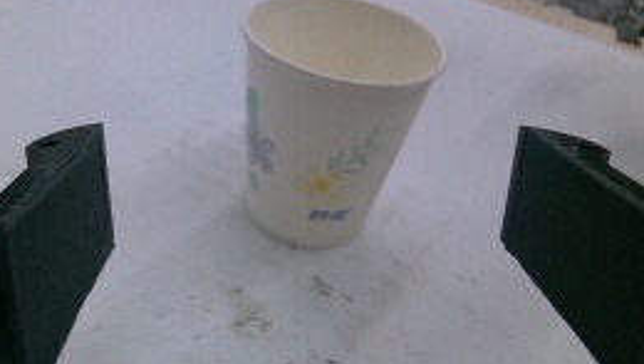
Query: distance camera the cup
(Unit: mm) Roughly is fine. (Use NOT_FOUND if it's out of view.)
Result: approximately 171 millimeters
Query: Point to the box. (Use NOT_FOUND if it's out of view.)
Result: NOT_FOUND
